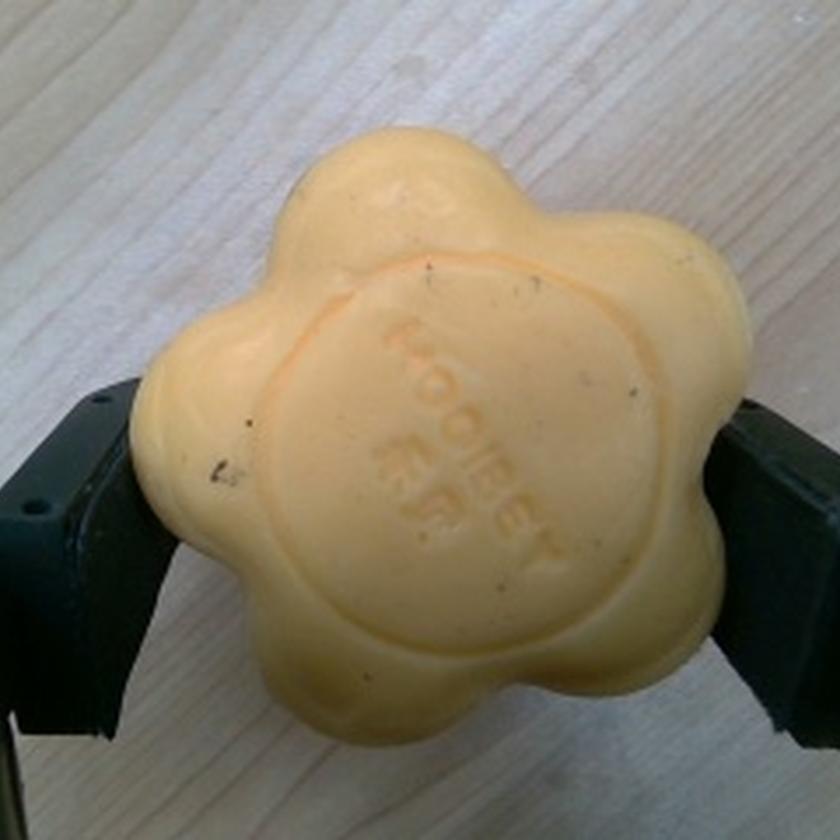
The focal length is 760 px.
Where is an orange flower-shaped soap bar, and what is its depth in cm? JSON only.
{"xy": [425, 428], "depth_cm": 5.9}
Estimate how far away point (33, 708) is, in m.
0.070
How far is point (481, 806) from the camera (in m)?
0.123
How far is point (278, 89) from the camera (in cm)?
12.0
